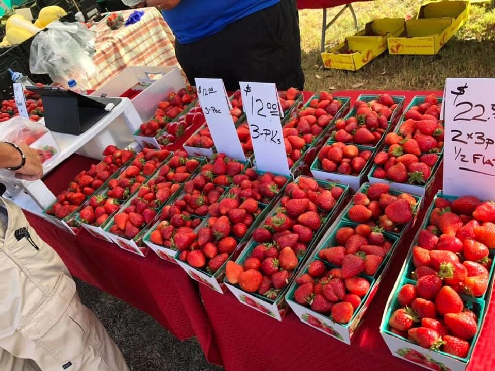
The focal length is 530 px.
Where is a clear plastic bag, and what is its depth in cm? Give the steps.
Location: (64, 53)
Edges: (32, 41), (96, 66)
Size in pixels = √((96 - 32)² + (66 - 41)²) = 69 px
Real size ≈ 25.6 cm
Depth = focal length · real size / size in pixels = 530 · 25.6 / 69 = 196.6 cm
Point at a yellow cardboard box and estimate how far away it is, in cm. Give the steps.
Location: (363, 45)
Edges: (324, 66), (403, 20)
Size in pixels = √((403 - 324)² + (66 - 20)²) = 91 px
Real size ≈ 41.5 cm
Depth = focal length · real size / size in pixels = 530 · 41.5 / 91 = 241.7 cm
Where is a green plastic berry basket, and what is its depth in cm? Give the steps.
Location: (467, 304)
Edges: (386, 314), (482, 325)
Size in pixels = √((482 - 386)² + (325 - 314)²) = 97 px
Real size ≈ 12.6 cm
Depth = focal length · real size / size in pixels = 530 · 12.6 / 97 = 68.8 cm
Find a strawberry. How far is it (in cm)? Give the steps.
Location: (461, 325)
Edges: (445, 316), (476, 333)
Size in pixels = √((476 - 445)² + (333 - 316)²) = 35 px
Real size ≈ 4.4 cm
Depth = focal length · real size / size in pixels = 530 · 4.4 / 35 = 66.6 cm
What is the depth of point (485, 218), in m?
0.74
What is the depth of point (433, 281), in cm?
70.0
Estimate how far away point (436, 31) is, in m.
2.26
